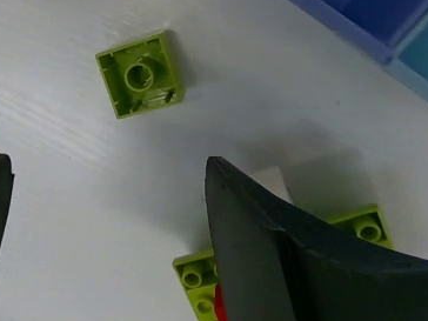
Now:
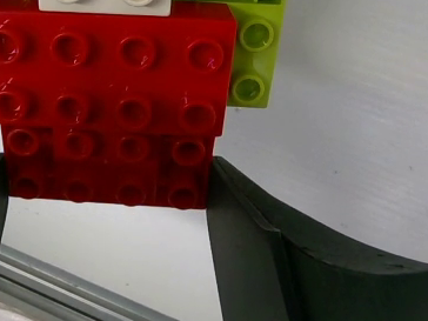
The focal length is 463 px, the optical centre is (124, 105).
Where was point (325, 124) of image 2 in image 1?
out of view
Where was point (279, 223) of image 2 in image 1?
on the gripper
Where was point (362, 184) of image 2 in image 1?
out of view
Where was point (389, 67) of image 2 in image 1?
hidden
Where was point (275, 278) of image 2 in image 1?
on the gripper
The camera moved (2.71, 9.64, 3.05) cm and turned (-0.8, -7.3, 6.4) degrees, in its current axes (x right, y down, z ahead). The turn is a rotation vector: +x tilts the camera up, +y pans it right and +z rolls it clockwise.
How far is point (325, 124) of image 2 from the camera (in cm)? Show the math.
Match in image 1: out of view, so can't triangulate
Depth ≈ 21.0 cm
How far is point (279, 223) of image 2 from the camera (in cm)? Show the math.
Match in image 1: it moves with the camera, so can't triangulate
Depth ≈ 8.9 cm
